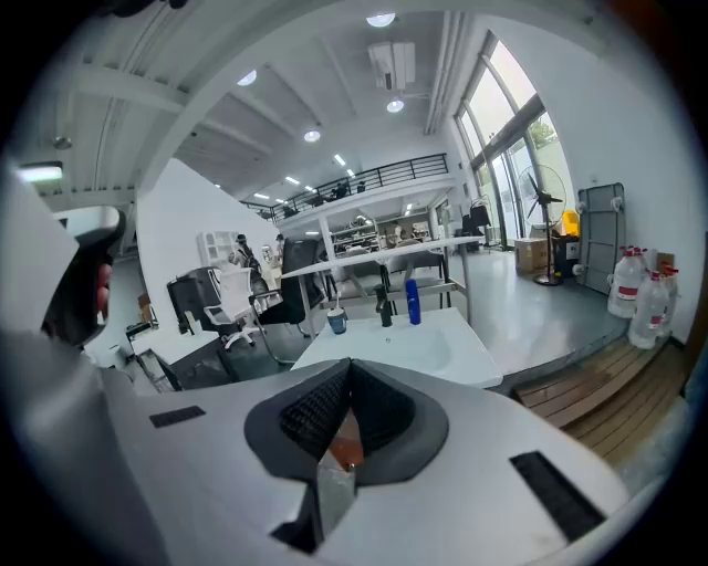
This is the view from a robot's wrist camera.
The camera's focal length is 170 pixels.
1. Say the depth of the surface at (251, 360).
Maybe 136 cm.
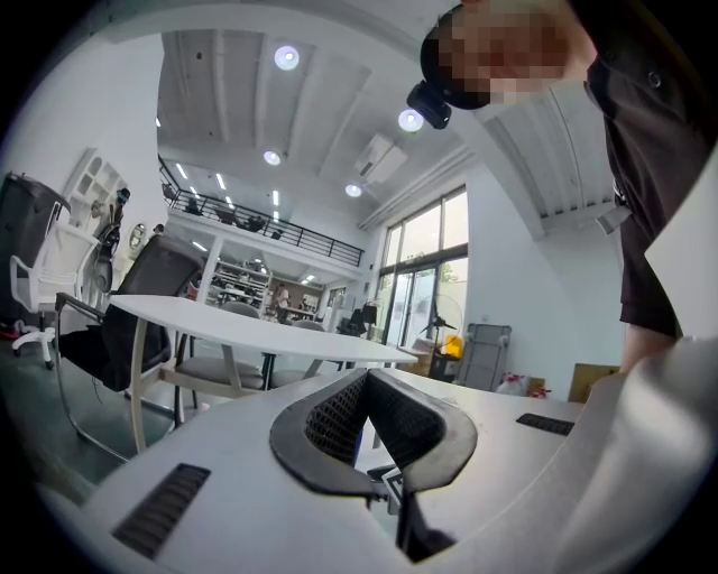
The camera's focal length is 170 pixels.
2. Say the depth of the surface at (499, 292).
Maybe 211 cm.
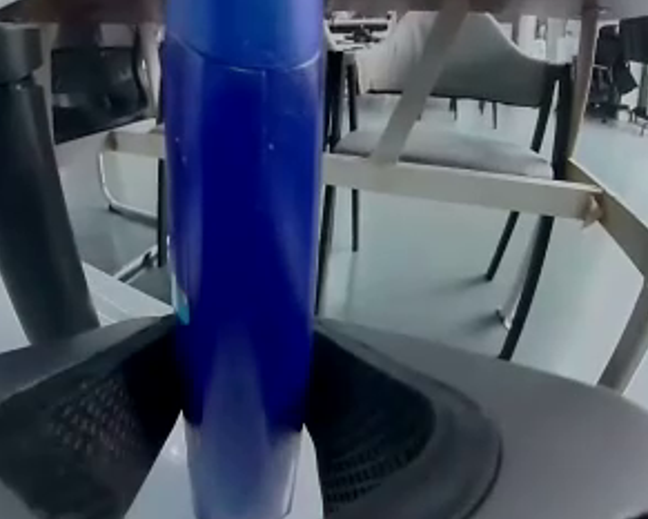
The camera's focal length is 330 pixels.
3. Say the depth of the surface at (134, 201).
Maybe 129 cm.
